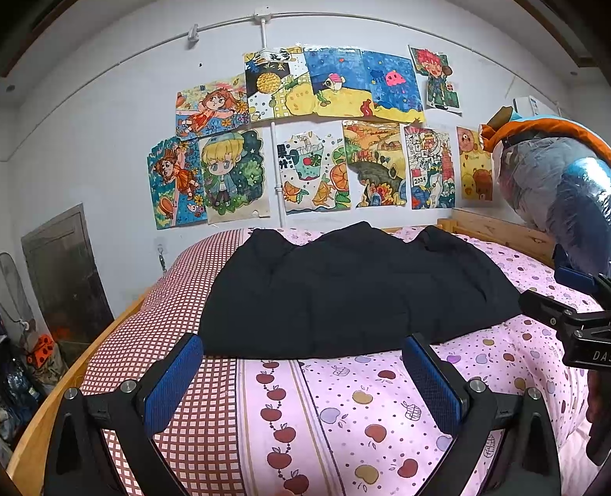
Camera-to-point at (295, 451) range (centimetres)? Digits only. 14.1
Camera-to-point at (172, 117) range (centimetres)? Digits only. 77.9
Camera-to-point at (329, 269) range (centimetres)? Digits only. 32.6
